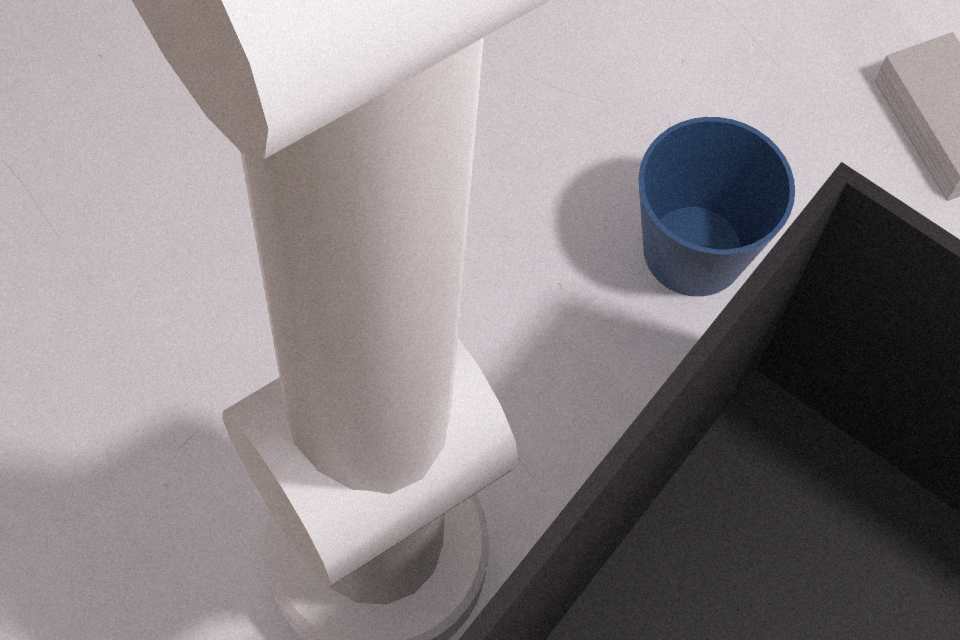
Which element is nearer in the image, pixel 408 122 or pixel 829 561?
pixel 408 122

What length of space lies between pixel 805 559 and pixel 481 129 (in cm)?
32.1

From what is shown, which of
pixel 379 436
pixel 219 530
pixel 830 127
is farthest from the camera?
pixel 830 127

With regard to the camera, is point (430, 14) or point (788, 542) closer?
point (430, 14)

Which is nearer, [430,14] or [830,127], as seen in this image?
[430,14]

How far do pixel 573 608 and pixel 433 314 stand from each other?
1.248ft

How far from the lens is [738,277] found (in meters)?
0.969

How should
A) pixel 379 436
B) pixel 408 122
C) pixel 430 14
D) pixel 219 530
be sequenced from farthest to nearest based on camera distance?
pixel 219 530 → pixel 379 436 → pixel 408 122 → pixel 430 14

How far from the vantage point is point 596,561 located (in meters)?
0.845

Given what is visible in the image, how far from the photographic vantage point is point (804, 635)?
879 millimetres

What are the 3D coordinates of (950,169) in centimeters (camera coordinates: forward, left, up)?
(97.8, -27.8, 8.9)

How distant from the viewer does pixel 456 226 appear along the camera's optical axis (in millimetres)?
500

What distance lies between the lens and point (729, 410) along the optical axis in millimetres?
931

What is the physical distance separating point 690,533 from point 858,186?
9.52 inches

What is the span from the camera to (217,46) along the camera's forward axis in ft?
1.156

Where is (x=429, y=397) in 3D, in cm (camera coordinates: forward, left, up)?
(60.9, 1.9, -2.9)

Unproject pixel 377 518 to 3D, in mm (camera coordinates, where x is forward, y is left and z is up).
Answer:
(687, 43, -82)

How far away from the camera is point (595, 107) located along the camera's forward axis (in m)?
1.014

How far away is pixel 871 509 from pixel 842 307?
0.463ft

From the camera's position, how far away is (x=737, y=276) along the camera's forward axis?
3.112 feet

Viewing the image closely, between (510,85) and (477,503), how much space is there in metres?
0.283

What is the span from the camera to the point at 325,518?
67.5cm

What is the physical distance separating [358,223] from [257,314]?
0.498 m
